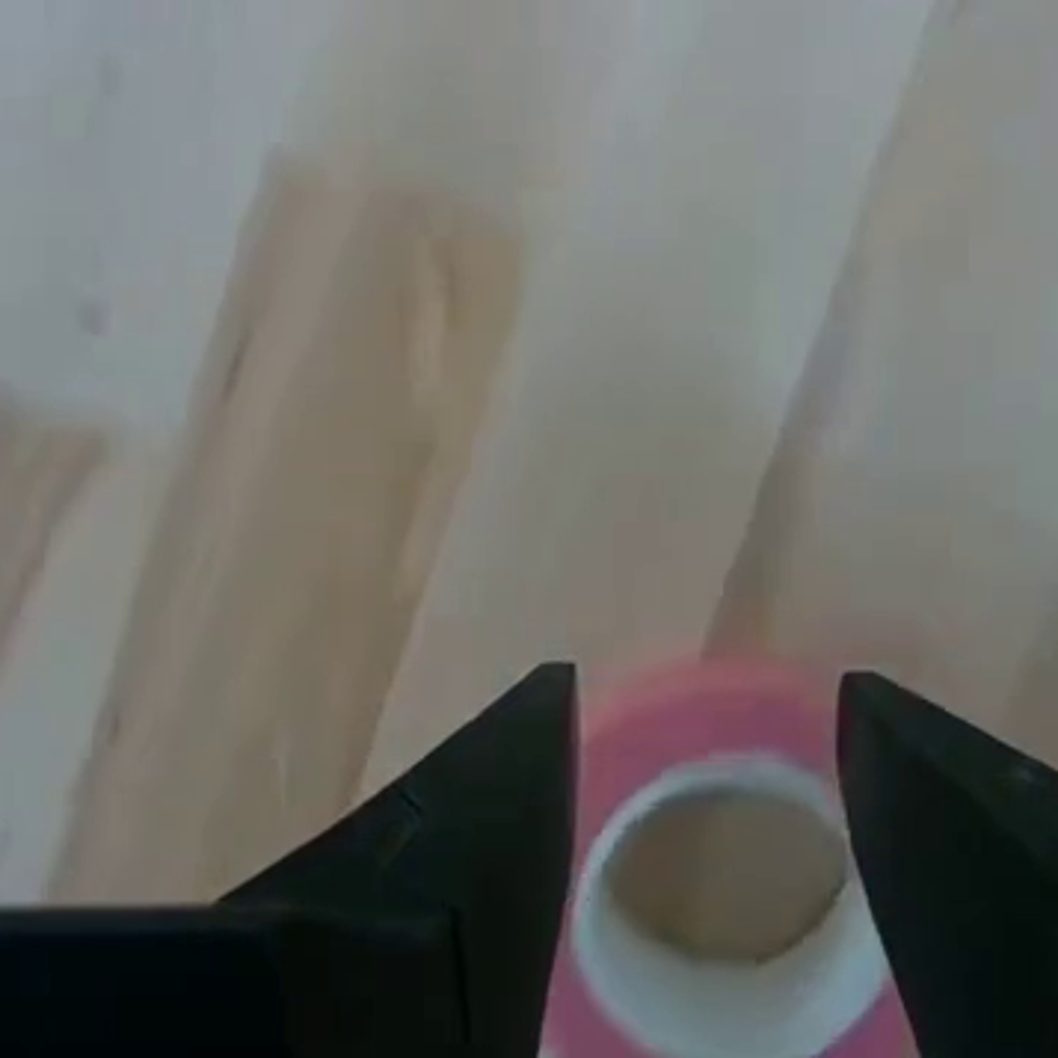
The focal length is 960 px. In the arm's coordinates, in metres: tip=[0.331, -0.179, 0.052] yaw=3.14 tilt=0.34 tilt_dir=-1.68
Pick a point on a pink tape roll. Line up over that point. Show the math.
Pink tape roll: at (715, 727)
Spot straight below the gripper: (679, 661)
Error right in the image ≈ 0.006 m
Error up in the image ≈ -0.011 m
Image right, in the arm's axes = (cos(yaw), sin(yaw)) = (cos(3.14), sin(3.14)) = (-1.000, 0.002)
Image up, in the arm's axes = (-sin(yaw), cos(yaw)) = (-0.002, -1.000)
Move = error right × image right + error up × image up = 0.006 × (-1.000, 0.002) + (-0.011) × (-0.002, -1.000) = (-0.006, 0.011) m
Target = tip + move = (0.331, -0.179) + (-0.006, 0.011) = (0.325, -0.168) m
Length of the move = √((-0.006)² + 0.011²) = 0.013 m
Lined up already (within 0.02 m)? 0.013 < 0.02, so yes
